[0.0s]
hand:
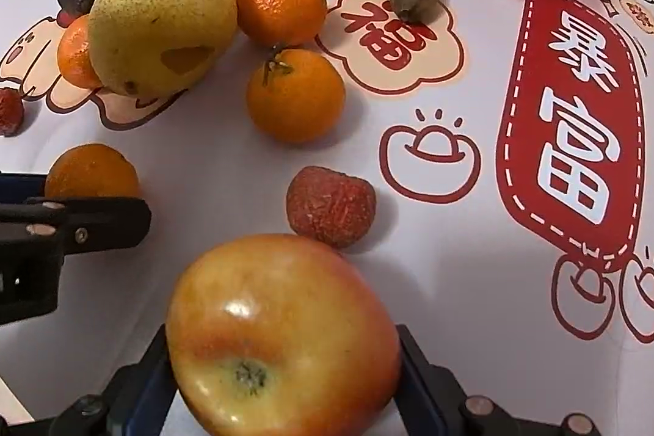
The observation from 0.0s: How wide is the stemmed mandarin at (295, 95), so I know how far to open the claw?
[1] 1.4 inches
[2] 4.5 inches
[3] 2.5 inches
[1]
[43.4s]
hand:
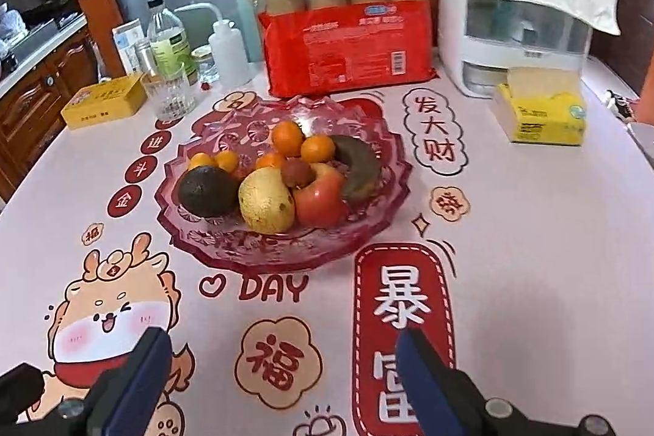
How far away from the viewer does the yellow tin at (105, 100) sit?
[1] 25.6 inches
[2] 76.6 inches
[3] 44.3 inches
[1]
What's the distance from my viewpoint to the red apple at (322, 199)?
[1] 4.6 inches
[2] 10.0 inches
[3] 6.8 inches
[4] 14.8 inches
[4]
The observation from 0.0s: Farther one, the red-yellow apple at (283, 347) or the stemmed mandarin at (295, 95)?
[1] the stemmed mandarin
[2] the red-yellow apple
[1]
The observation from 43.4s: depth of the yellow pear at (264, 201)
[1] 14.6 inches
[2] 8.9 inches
[1]
